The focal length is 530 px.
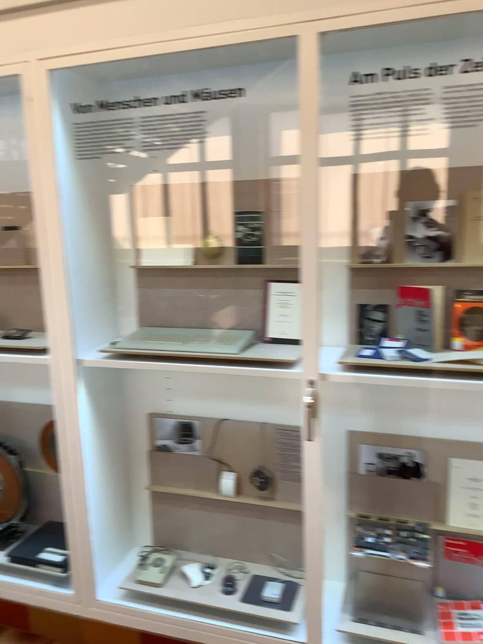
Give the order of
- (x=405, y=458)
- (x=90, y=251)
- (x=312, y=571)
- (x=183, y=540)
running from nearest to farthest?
(x=312, y=571) → (x=405, y=458) → (x=90, y=251) → (x=183, y=540)

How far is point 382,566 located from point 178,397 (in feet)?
3.37

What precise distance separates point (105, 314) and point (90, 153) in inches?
25.3

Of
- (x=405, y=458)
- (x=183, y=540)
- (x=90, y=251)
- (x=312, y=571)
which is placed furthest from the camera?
(x=183, y=540)

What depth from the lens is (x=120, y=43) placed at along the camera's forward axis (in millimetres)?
1621

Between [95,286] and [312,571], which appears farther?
[95,286]

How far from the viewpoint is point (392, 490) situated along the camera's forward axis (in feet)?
6.56

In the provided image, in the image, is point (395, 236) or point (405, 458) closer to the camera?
point (395, 236)

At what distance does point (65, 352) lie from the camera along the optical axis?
1897mm

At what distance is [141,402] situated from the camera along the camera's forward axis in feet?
7.53

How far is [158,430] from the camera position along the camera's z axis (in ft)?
7.43

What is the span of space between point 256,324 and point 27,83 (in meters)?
1.12

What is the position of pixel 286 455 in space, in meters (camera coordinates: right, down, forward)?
(0.18, 0.55, 2.08)

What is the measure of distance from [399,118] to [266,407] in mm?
1121

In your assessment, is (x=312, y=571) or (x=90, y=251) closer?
(x=312, y=571)

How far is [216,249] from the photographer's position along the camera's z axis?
2012 millimetres

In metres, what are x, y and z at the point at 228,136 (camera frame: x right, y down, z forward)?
(-0.04, -0.66, 1.97)

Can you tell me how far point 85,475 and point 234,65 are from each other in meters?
1.64

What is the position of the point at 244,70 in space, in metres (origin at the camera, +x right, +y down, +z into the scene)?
(0.01, -0.87, 1.90)

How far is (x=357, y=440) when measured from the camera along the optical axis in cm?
202

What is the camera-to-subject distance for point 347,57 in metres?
1.76

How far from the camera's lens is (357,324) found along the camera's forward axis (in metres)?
1.92

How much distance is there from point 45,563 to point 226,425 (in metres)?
0.94
